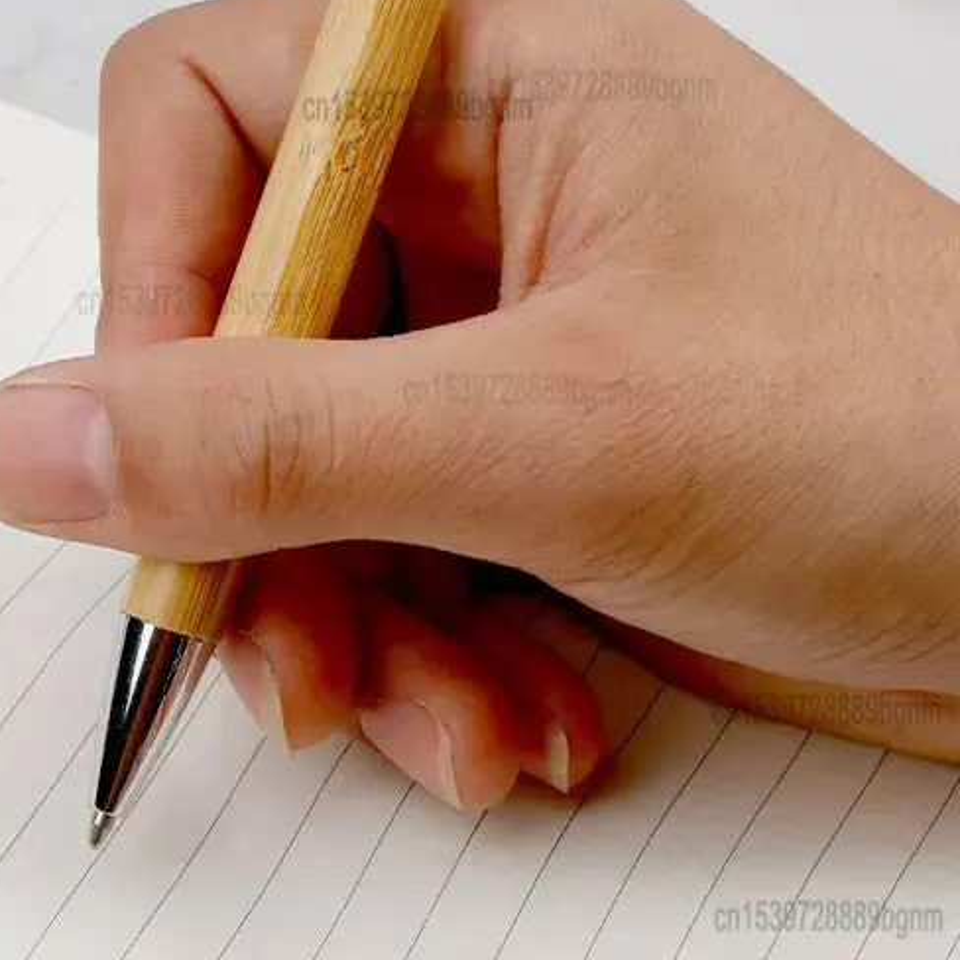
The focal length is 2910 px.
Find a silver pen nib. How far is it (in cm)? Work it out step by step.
Pixel: (142, 713)
Edges: (95, 844), (172, 632)
Size in pixels = √((172 - 95)² + (844 - 632)²) = 226 px
Real size ≈ 2.2 cm
Depth = focal length × real size / size in pixels = 2910 × 2.2 / 226 = 28.3 cm
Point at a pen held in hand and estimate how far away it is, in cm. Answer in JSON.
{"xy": [357, 140], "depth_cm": 27.6}
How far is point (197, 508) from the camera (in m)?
0.260
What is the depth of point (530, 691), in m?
0.293
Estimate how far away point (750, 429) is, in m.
0.261
